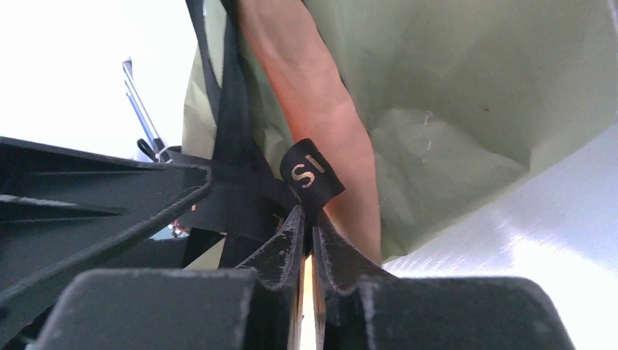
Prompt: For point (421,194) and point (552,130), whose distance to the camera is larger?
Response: Point (421,194) is the more distant one.

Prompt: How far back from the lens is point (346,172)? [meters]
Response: It's about 0.143 meters away.

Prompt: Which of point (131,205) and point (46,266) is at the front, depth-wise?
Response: Pretty sure it's point (46,266).

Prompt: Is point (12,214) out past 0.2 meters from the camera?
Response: no

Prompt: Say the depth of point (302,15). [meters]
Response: Approximately 0.139 meters.

